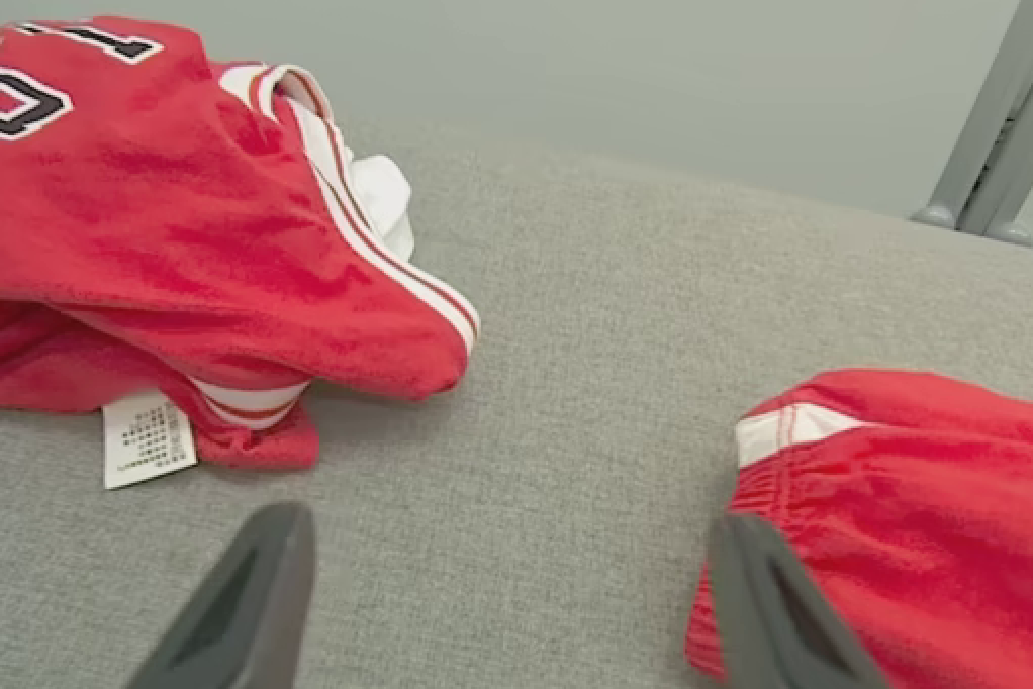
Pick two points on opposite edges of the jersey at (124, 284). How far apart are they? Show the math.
Actual size ≈ 11.1 cm
Edges: (80, 413), (205, 49)
Apparent size = √((205 - 80)² + (413 - 49)²) = 385 px
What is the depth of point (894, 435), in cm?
24.4
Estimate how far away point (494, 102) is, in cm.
84.7
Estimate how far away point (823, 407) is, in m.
0.269
